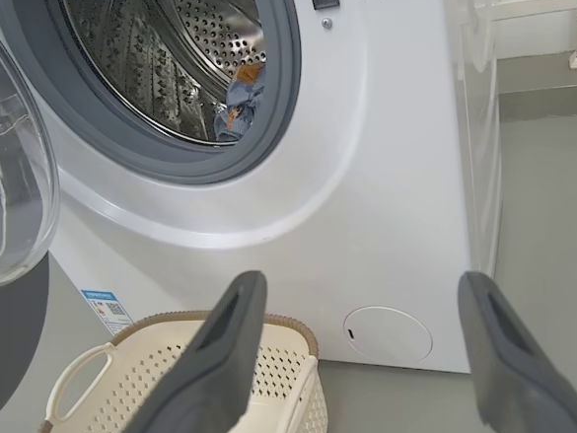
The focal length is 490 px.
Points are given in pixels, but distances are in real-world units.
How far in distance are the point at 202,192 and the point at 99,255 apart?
19.8 centimetres

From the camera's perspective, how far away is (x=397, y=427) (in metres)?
0.510

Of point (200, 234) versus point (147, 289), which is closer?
point (200, 234)

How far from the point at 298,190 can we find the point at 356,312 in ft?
0.497

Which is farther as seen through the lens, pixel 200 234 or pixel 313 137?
pixel 200 234

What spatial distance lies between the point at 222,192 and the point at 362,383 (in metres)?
0.277

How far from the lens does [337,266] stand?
49.4cm

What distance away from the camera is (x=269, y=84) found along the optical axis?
41.9cm

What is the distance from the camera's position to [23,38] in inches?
19.39

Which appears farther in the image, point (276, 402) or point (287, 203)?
point (276, 402)

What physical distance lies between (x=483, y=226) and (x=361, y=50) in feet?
0.695

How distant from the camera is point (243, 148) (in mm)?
474

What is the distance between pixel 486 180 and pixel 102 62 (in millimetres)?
448

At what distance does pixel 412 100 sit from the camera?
0.357 m

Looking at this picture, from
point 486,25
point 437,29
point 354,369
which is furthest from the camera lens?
point 354,369

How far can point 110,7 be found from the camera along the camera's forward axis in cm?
64.3

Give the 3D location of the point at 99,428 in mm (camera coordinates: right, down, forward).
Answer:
(-209, 237, 568)

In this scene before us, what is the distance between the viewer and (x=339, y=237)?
470 mm

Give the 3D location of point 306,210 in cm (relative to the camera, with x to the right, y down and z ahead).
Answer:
(1.8, -0.6, 47.6)

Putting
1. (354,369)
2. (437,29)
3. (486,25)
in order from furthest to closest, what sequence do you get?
(354,369)
(486,25)
(437,29)

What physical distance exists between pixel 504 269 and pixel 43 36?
60.9 centimetres

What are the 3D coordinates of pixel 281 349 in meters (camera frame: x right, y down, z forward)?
(-0.006, 0.150, 0.552)

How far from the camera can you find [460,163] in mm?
373
